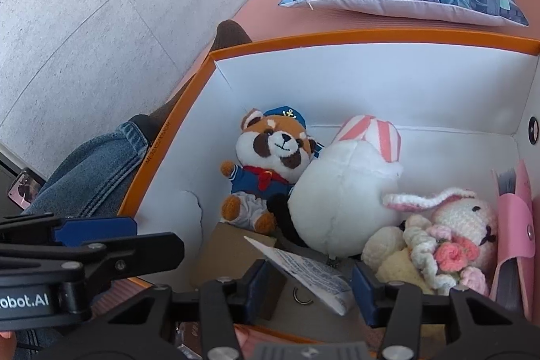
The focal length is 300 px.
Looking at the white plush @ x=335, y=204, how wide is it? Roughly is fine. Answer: Approx. 7 centimeters.
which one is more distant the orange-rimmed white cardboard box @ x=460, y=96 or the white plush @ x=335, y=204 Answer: The orange-rimmed white cardboard box.
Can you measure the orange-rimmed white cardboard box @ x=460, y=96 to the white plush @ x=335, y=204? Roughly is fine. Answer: Approx. 15 centimeters.
